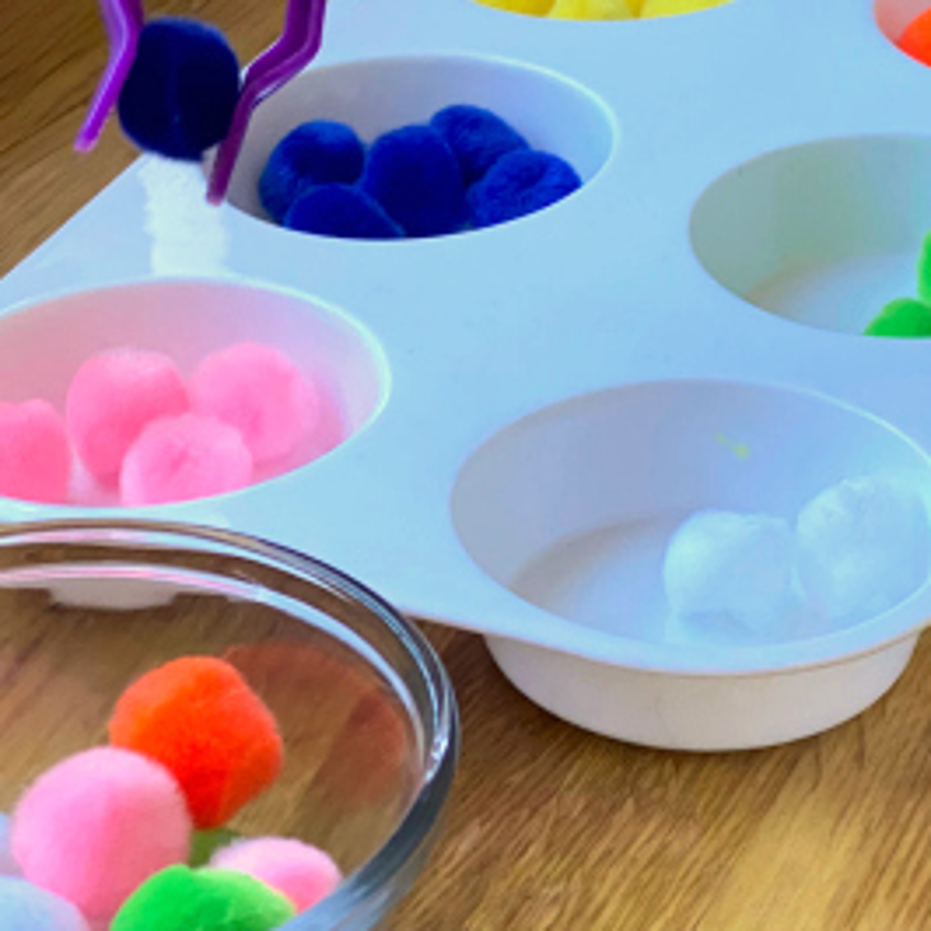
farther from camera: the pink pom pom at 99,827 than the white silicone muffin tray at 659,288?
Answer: no
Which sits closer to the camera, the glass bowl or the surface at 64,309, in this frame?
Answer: the glass bowl
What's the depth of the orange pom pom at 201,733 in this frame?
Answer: approximately 19.7 in
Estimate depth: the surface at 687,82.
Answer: approximately 26.6 in
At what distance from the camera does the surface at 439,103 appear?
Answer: approximately 27.5 in
